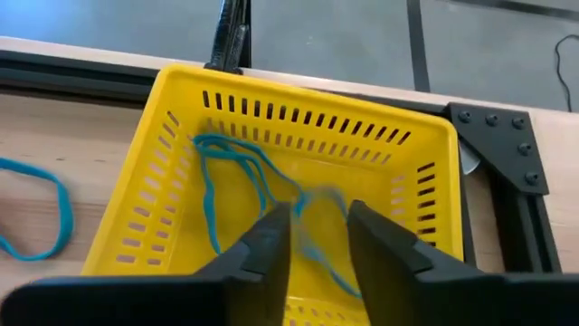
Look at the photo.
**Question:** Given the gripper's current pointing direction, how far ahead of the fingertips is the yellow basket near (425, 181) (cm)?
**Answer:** 5.2

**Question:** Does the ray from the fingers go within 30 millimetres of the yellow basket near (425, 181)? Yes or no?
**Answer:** no

